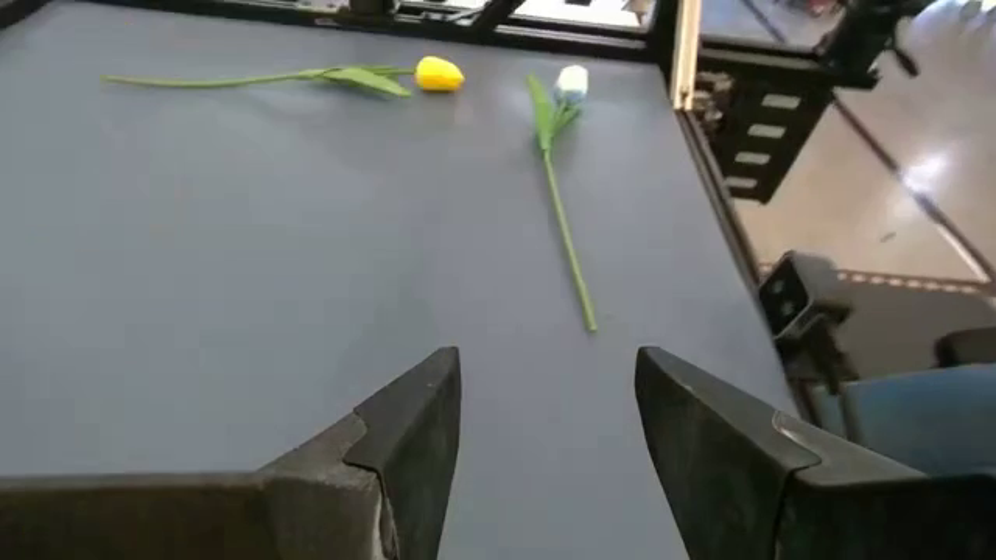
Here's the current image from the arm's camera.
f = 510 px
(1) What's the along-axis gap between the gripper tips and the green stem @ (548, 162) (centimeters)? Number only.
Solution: 36.7
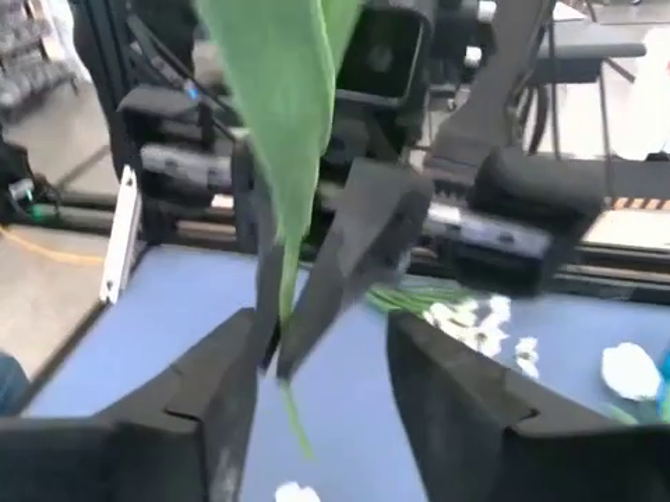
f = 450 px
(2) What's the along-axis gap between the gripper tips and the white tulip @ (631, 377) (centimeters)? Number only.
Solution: 19.9
